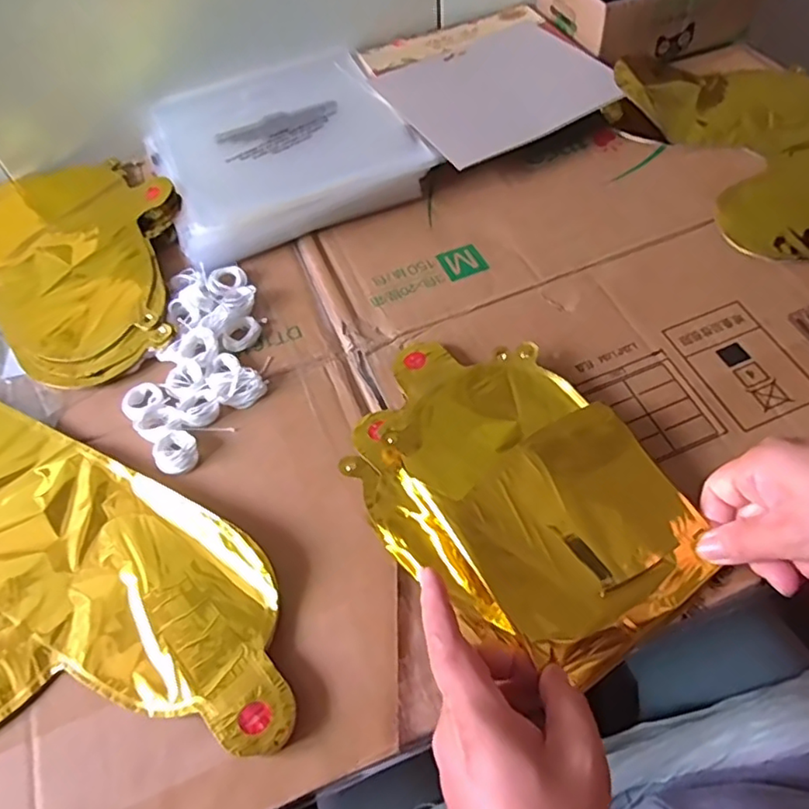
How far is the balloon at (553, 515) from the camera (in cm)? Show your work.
Opposite edges: (395, 362), (649, 633)
Real size: about 22.7 cm
Size in pixels = sqrt((649 - 395)^2 + (633 - 362)^2) = 371 px
Focal length: about 600 px
Distance from the camera = focal length * real size / size in pixels = 600 * 22.7 / 371 = 36.7 cm
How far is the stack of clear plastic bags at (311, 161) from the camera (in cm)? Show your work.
Opposite edges: (182, 250), (442, 157)
Real size: about 25.5 cm
Size in pixels = sqrt((442 - 182)^2 + (250 - 157)^2) = 276 px
Distance from the camera = focal length * real size / size in pixels = 600 * 25.5 / 276 = 55.4 cm
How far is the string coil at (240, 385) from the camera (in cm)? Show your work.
Opposite edges: (216, 387), (267, 387)
Real size: about 3.5 cm
Size in pixels = 267 - 216 = 51 px
Distance from the camera = focal length * real size / size in pixels = 600 * 3.5 / 51 = 41.2 cm
